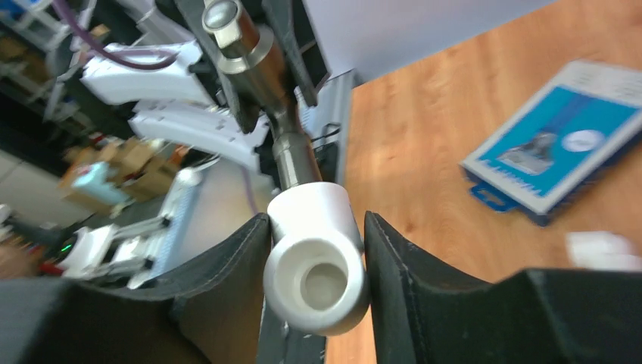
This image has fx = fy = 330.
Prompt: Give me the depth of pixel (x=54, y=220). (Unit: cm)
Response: About 348.7 cm.

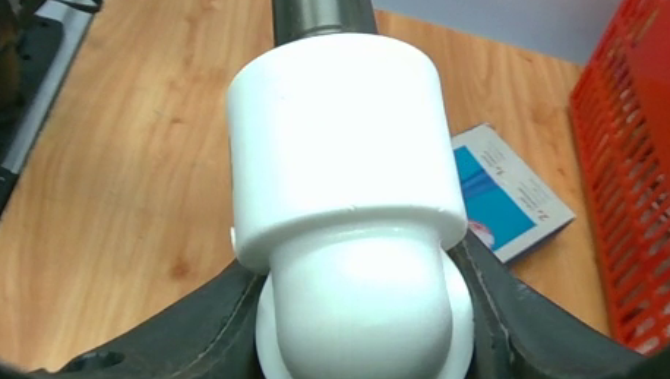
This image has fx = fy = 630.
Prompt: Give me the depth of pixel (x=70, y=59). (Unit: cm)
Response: About 49.9 cm.

